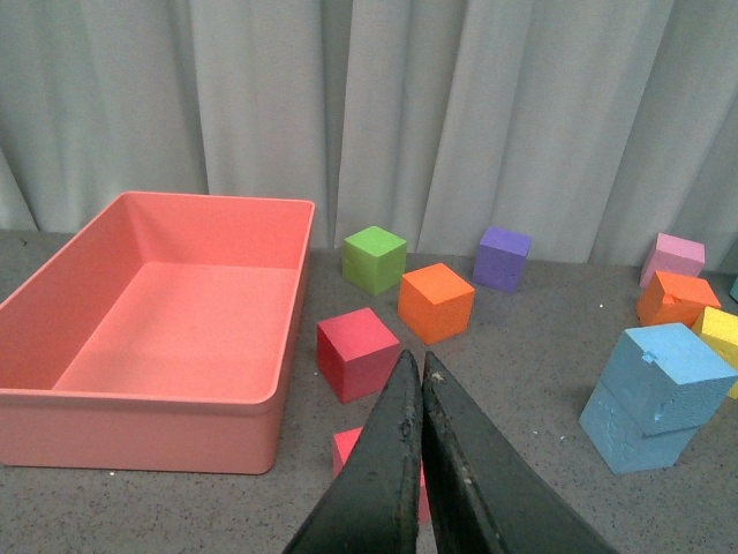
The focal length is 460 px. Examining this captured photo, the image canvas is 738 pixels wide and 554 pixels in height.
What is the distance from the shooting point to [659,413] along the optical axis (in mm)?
353

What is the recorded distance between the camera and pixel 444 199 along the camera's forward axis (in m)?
0.645

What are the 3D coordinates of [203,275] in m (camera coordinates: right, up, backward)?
(-0.222, 0.012, -0.619)

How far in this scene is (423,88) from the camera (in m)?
0.587

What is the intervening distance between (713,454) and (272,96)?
2.030ft

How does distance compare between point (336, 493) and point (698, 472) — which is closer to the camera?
point (336, 493)

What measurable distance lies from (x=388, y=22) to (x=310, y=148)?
0.182 m

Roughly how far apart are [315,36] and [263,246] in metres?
0.268

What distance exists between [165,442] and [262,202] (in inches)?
12.97

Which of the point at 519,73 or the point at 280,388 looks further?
the point at 519,73

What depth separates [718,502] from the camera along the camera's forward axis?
0.388 metres

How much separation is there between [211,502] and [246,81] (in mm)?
480

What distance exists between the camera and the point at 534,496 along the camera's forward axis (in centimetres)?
6.2

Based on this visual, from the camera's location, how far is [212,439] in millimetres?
344

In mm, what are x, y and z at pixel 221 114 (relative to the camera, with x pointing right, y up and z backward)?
(-193, 222, -603)

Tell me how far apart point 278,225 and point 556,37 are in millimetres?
408

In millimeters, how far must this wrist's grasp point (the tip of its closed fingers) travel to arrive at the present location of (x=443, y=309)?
416

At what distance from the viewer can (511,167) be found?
2.088 feet

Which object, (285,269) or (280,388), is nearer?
(280,388)

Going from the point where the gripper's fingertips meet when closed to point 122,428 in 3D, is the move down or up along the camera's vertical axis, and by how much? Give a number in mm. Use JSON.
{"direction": "down", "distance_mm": 88}

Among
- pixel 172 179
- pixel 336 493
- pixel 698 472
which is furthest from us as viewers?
pixel 172 179

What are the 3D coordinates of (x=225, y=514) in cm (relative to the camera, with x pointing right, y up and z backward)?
(-11.0, -17.7, -35.2)

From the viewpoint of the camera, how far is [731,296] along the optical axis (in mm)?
659

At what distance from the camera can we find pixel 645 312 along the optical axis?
591 millimetres

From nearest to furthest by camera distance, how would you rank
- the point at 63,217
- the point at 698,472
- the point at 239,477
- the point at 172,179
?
the point at 239,477, the point at 698,472, the point at 172,179, the point at 63,217

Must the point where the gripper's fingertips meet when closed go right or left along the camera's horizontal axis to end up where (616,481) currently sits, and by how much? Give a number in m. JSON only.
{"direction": "right", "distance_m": 0.207}

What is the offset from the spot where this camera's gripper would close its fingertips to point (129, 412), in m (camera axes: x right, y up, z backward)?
(-0.179, -0.072, -0.221)
